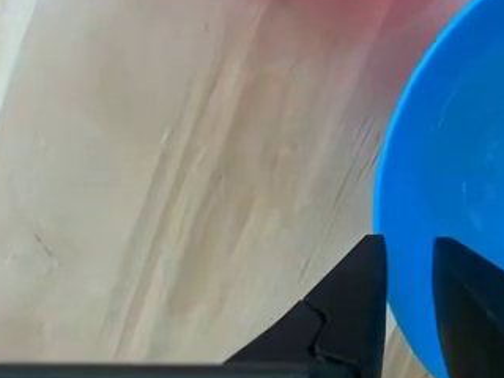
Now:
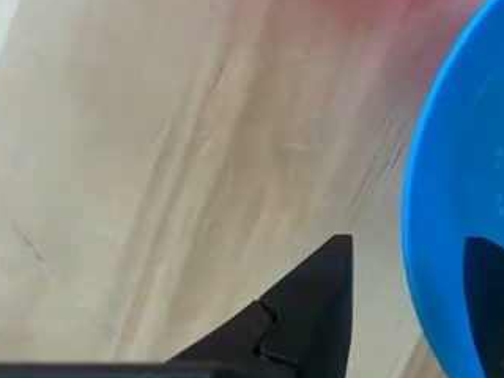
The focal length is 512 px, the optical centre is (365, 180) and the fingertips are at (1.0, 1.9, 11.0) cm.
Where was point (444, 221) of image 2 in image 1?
[414, 218]
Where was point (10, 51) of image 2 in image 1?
[22, 65]
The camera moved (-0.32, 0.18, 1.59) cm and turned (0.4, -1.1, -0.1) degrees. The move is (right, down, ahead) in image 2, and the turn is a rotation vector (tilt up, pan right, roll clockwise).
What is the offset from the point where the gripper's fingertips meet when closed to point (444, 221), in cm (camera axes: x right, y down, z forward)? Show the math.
In image 1: (414, 218)
Lens distortion: small
With the camera's turn undone = (414, 218) rotated by (-0.4, 1.1, 0.1) degrees = (424, 222)
Parallax in x = 424 − 444 = -20 px
Pixels from centre = 424 − 365 = 59 px
Depth = (focal length × move right − pixels from centre × move ahead) / parallax = (512 × (-0.32) − 59 × 1.59) / (-20) = (-163.84 − 93.81) / (-20) = -257.65 / (-20) = 12.9 cm
Right of the camera = (x − centre x) × depth / focal length = (444 − 365) × 12.9 / 512 = 2.0 cm
Down from the camera = (y − centre y) × depth / focal length = (221 − 180) × 12.9 / 512 = 1.0 cm
Offset = (right, down, depth) − fingertips = (2.0, 1.0, 12.9) − (1.0, 1.9, 11.0) = (1.0, -0.9, 1.9) cm
Between the fingers? no
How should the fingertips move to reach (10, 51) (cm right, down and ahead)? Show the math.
In image 1: (22, 65)
Lens distortion: small
With the camera's turn undone = (22, 65) rotated by (-0.4, 1.1, 0.1) degrees = (37, 70)
Parallax in x = 37 − 10 = 27 px
Pixels from centre = 37 − 365 = -328 px
Depth = (focal length × move right − pixels from centre × move ahead) / parallax = (512 × (-0.32) − (-328) × 1.59) / 27 = (-163.84 − (-521.52)) / 27 = 357.68 / 27 = 13.2 cm
Right of the camera = (x − centre x) × depth / focal length = (10 − 365) × 13.2 / 512 = -9.2 cm
Down from the camera = (y − centre y) × depth / focal length = (51 − 180) × 13.2 / 512 = -3.3 cm
Offset = (right, down, depth) − fingertips = (-9.2, -3.3, 13.2) − (1.0, 1.9, 11.0) = (-10.2, -5.2, 2.2) cm
Between the fingers? no
